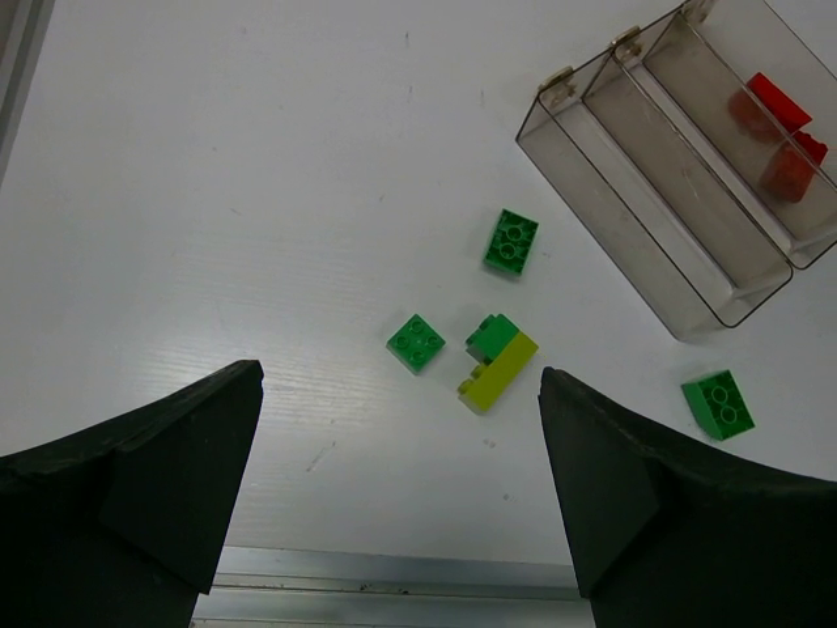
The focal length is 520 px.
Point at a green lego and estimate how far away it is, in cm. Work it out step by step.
Position in the image: (716, 402)
Edges: (705, 377), (731, 436)
Span in the image = sqrt((731 - 705)**2 + (436 - 377)**2) = 64 px
True span ~ 4.7 cm
Distance = focal length * true span / span in the image = 520 * 4.7 / 64 = 38.2 cm
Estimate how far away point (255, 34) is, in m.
0.437
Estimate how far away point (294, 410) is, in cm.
37.5
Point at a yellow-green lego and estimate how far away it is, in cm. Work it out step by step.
Position in the image: (489, 380)
Edges: (468, 405), (526, 336)
Span in the image = sqrt((526 - 468)**2 + (405 - 336)**2) = 90 px
True span ~ 6.5 cm
Distance = focal length * true span / span in the image = 520 * 6.5 / 90 = 37.6 cm
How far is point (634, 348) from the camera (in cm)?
41.4
